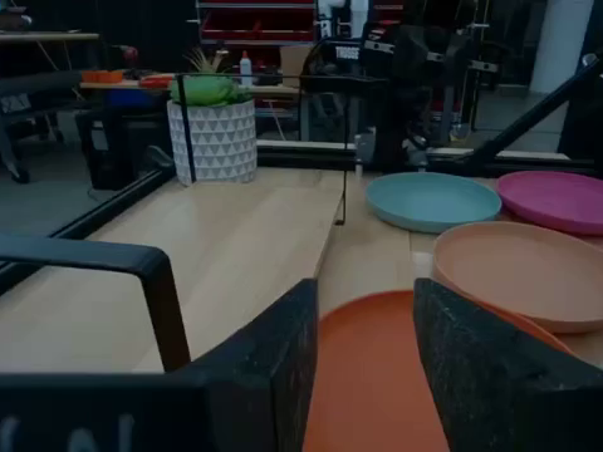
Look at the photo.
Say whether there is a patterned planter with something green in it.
Yes, there is a white and grey patterned planter with something green in it.
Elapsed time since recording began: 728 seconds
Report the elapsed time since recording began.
728 seconds
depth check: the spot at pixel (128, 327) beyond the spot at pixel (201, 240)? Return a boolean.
False
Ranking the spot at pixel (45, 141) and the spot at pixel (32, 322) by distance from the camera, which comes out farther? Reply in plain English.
Of the spot at pixel (45, 141) and the spot at pixel (32, 322), the more distant from the viewpoint is the spot at pixel (45, 141).
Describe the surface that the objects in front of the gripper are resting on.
A light wooden tabletop
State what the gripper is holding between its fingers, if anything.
Nothing clearly held; an orange plate is below
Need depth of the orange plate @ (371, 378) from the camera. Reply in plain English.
The orange plate @ (371, 378) sits 29.1cm from the camera.
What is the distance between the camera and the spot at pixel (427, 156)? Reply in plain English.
In camera coordinates, the spot at pixel (427, 156) has a depth of 73.2cm.
